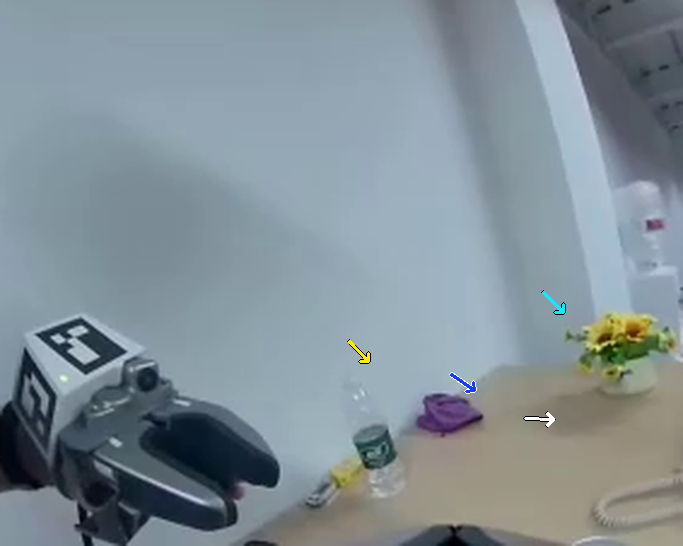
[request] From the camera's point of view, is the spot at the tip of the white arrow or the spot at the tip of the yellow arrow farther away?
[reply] the spot at the tip of the yellow arrow
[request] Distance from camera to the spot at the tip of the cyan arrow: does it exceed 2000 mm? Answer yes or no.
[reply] no
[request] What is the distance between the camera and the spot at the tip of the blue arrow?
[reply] around 941 mm
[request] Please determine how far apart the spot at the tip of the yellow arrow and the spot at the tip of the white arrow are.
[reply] around 434 mm
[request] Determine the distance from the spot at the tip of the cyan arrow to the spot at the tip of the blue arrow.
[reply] around 497 mm
